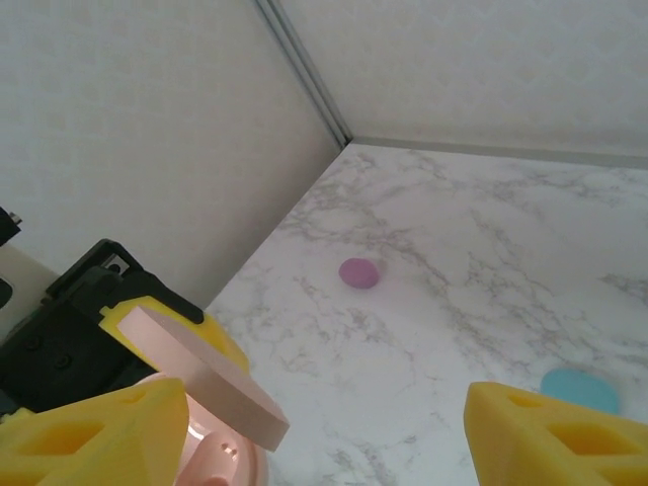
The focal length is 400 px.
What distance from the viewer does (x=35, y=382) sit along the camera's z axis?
0.497ft

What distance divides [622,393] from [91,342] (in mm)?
426

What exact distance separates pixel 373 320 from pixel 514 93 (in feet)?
1.245

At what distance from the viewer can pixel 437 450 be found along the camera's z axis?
15.89 inches

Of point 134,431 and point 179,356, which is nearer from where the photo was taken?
point 134,431

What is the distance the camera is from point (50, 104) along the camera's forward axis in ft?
1.859

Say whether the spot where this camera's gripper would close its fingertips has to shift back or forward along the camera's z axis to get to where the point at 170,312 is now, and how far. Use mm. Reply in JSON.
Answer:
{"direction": "forward", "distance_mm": 58}

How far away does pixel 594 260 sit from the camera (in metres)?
0.448

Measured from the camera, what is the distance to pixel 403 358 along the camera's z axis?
0.488 meters

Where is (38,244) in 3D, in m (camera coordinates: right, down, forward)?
(-0.434, -0.002, 0.602)

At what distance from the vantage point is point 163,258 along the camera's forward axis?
741 mm

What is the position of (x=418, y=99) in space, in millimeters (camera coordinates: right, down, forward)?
(165, -256, 697)

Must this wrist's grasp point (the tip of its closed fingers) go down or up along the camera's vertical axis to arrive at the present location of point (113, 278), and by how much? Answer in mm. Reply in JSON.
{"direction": "up", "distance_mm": 22}

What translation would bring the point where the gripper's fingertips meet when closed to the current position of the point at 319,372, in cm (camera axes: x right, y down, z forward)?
(-0.7, 13.4, 44.3)

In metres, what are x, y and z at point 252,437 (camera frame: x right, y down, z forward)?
(-0.017, 0.046, 0.095)

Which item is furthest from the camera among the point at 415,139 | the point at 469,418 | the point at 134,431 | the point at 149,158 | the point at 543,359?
the point at 415,139

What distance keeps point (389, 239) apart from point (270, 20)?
0.473 m

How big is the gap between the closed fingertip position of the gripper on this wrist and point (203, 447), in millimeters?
50

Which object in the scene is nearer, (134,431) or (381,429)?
(134,431)

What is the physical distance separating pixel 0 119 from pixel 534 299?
28.40 inches

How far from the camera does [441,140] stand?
738 millimetres

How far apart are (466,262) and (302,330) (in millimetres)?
254

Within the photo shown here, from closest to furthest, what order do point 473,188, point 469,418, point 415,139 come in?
1. point 469,418
2. point 473,188
3. point 415,139

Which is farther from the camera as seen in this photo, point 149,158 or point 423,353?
point 149,158

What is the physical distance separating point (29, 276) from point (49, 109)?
0.536 m

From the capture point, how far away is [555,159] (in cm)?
57.2

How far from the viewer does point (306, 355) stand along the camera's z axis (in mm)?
564
